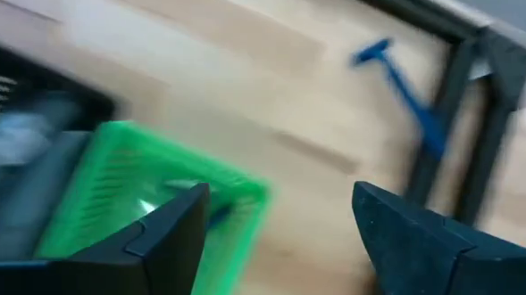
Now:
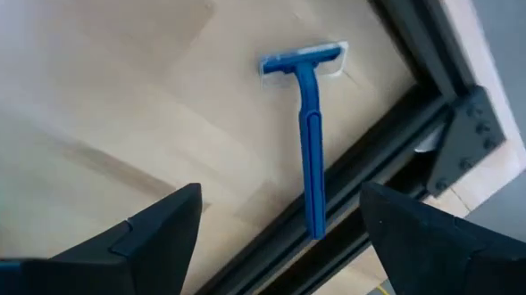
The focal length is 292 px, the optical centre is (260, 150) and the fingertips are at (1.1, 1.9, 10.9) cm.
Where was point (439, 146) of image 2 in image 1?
[495, 68]
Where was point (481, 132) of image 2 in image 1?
[510, 51]
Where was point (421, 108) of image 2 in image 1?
[458, 52]
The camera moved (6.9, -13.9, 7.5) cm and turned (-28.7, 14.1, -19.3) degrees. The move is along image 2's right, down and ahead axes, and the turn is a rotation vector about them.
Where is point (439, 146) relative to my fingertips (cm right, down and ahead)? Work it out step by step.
Match in image 1: (495, 68)
Lens distortion: small
With the camera's turn undone = (495, 68) rotated by (28.7, -14.1, 19.3) degrees = (467, -9)
Disparity in y = -9 - 146 = -155 px
Pixels from centre = -9 - 150 = -159 px
Depth = (focal length * move down - pixels from centre * move ahead) / disparity = (292 * (-13.9) - (-159) * 7.5) / (-155) = (-4058.8 - (-1192.5)) / (-155) = -2866.3 / (-155) = 18.5 cm
Right of the camera: about 11.5 cm
Down from the camera: about -0.2 cm
From the fingertips = (right, down, depth) - fingertips = (11.5, -0.2, 18.5) - (1.1, 1.9, 10.9) = (10.4, -2.1, 7.6) cm
Between the fingers? no
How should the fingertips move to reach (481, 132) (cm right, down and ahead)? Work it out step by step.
Match in image 1: (510, 51)
Lens distortion: small
With the camera's turn undone = (510, 51) rotated by (28.7, -14.1, 19.3) degrees = (489, -21)
Disparity in y = -21 - 132 = -153 px
Pixels from centre = -21 - 150 = -171 px
Depth = (focal length * move down - pixels from centre * move ahead) / disparity = (292 * (-13.9) - (-171) * 7.5) / (-153) = (-4058.8 - (-1282.5)) / (-153) = -2776.3 / (-153) = 18.1 cm
Right of the camera: about 13.9 cm
Down from the camera: about -1.1 cm
From the fingertips = (right, down, depth) - fingertips = (13.9, -1.1, 18.1) - (1.1, 1.9, 10.9) = (12.8, -3.0, 7.2) cm
Between the fingers? no
